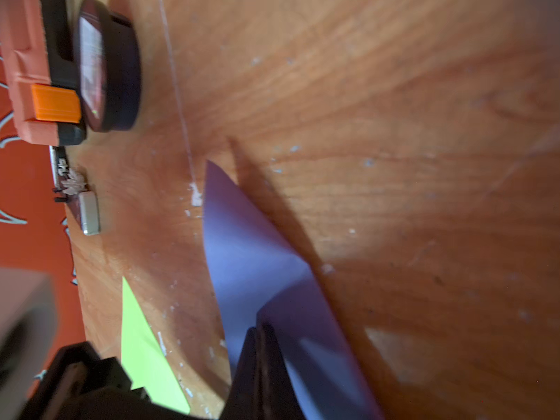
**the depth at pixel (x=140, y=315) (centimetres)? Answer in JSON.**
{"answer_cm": 22.3}

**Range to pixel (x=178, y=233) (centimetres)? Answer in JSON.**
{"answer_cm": 14.8}

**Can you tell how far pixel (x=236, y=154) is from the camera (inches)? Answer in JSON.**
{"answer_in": 4.0}

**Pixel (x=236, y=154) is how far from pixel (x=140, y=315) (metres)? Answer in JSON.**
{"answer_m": 0.207}

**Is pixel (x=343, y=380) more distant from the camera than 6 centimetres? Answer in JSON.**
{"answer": true}

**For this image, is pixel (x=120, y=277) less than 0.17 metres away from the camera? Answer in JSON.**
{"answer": false}

